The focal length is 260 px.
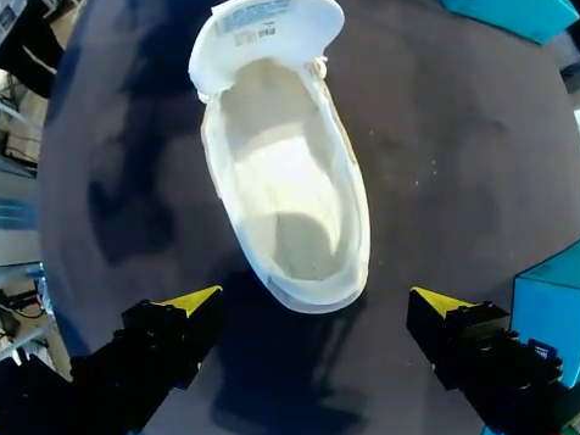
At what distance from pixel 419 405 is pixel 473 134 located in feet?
1.16

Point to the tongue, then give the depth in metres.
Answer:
(266, 23), 0.093 metres

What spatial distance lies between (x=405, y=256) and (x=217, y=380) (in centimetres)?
24.3

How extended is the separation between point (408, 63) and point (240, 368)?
39.3 centimetres

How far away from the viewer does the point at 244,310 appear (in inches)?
9.31

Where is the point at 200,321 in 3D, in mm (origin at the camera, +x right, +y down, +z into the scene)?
(-34, 39, 88)

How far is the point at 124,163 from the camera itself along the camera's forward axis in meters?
0.24

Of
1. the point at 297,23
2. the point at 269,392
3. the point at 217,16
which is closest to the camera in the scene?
the point at 217,16

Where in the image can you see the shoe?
[283,187]

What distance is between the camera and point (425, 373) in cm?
23.5

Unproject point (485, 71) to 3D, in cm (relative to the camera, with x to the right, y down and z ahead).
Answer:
(27.4, -20.6, 24.0)

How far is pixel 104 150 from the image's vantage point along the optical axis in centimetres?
23.9

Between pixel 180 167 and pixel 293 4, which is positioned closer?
pixel 293 4

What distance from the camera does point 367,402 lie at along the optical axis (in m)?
0.23

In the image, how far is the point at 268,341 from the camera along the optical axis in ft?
0.78

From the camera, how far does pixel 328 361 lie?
23.6cm

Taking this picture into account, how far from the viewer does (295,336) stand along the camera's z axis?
0.775 feet

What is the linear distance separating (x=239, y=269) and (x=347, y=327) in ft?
0.40

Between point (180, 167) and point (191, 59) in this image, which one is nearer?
point (191, 59)
